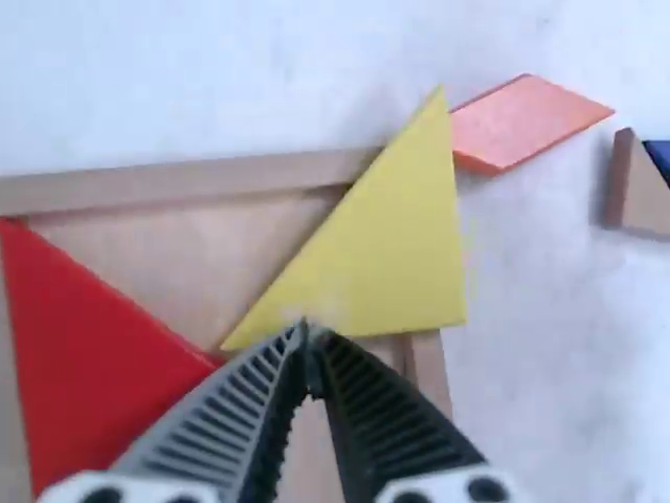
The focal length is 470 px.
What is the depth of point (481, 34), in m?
0.15
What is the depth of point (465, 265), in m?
0.15
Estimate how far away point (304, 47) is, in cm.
14.4
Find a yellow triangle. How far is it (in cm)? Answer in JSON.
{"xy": [378, 271], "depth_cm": 13.0}
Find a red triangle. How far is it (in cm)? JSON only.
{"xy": [101, 367], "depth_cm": 11.9}
